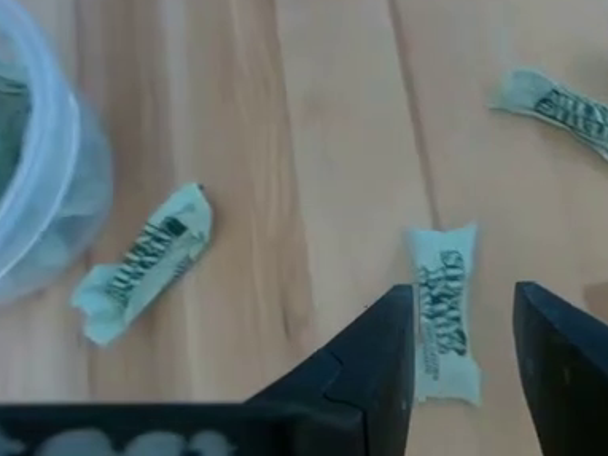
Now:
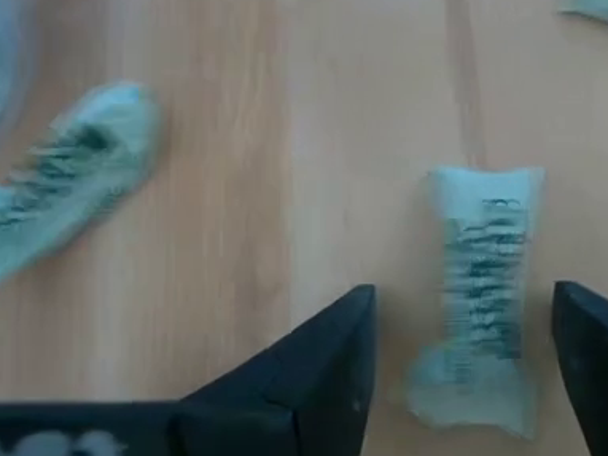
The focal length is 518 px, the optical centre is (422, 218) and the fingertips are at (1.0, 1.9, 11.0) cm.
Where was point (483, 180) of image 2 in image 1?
[438, 237]
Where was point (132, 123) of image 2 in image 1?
[199, 214]
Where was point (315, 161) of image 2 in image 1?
[324, 231]
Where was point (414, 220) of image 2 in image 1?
[395, 268]
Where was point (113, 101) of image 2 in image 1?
[183, 197]
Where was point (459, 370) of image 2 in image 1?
[432, 363]
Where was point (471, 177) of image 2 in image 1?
[431, 235]
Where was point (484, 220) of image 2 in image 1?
[440, 266]
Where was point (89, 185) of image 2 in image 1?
[174, 259]
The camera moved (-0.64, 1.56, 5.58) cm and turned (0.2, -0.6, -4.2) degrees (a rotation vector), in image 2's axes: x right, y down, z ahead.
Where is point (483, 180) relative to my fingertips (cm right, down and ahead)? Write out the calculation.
Match in image 1: (438, 237)
Lens distortion: small
With the camera's turn undone = (438, 237) rotated by (-0.2, 0.6, 4.2) degrees = (442, 240)
Parallax in y = 240 − 180 = 60 px
Pixels from centre = 240 − 218 = 22 px
Depth = (focal length × move down − pixels from centre × move ahead) / parallax = (518 × 1.56 − 22 × 5.58) / 60 = (808.08 − 122.76) / 60 = 685.32 / 60 = 11.4 cm
Right of the camera = (x − centre x) × depth / focal length = (483 − 422) × 11.4 / 518 = 1.3 cm
Down from the camera = (y − centre y) × depth / focal length = (180 − 218) × 11.4 / 518 = -0.8 cm
Offset = (right, down, depth) − fingertips = (1.3, -0.8, 11.4) − (1.0, 1.9, 11.0) = (0.3, -2.7, 0.4) cm
Would closing now pinch that exact spot? no
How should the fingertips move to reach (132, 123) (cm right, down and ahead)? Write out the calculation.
Match in image 1: (199, 214)
Lens distortion: small
With the camera's turn undone = (199, 214) rotated by (-0.2, 0.6, 4.2) degrees = (206, 200)
Parallax in y = 200 − 123 = 77 px
Pixels from centre = 200 − 218 = -18 px
Depth = (focal length × move down − pixels from centre × move ahead) / parallax = (518 × 1.56 − (-18) × 5.58) / 77 = (808.08 − (-100.44)) / 77 = 908.52 / 77 = 11.8 cm
Right of the camera = (x − centre x) × depth / focal length = (132 − 422) × 11.8 / 518 = -6.6 cm
Down from the camera = (y − centre y) × depth / focal length = (123 − 218) × 11.8 / 518 = -2.2 cm
Offset = (right, down, depth) − fingertips = (-6.6, -2.2, 11.8) − (1.0, 1.9, 11.0) = (-7.6, -4.1, 0.8) cm
Would closing now pinch that exact spot? no
